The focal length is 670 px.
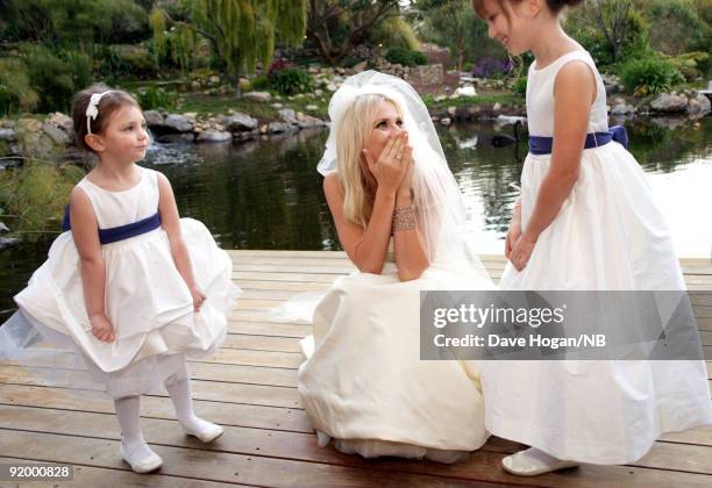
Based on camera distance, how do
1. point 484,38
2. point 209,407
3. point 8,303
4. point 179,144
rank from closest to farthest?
point 209,407
point 8,303
point 179,144
point 484,38

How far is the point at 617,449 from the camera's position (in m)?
1.52

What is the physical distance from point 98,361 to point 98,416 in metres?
0.55

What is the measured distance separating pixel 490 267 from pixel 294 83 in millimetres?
15216

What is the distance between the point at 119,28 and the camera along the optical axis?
2084 cm

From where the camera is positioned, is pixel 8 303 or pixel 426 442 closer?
pixel 426 442

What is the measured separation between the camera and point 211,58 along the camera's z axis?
19125mm

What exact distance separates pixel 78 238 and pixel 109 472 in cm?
67

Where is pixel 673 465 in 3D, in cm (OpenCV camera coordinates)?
(81, 57, 171)

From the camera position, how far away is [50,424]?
2143 millimetres

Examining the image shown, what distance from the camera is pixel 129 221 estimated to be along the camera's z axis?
71.1 inches

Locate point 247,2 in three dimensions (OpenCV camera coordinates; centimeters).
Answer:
(-252, -560, 1544)

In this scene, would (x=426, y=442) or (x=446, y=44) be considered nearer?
(x=426, y=442)

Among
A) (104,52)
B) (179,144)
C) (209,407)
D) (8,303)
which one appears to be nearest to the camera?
(209,407)

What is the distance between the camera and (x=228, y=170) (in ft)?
35.6

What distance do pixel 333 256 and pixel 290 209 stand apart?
13.8 ft

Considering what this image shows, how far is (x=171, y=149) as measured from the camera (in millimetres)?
13531

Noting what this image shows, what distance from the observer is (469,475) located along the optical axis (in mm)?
1714

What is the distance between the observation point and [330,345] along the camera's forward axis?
1.87 meters

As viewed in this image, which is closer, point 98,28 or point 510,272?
point 510,272

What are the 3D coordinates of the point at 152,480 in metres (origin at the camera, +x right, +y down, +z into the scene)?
(-0.55, 0.65, 1.81)

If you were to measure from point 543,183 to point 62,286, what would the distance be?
1.28m

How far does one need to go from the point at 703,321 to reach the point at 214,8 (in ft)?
49.5
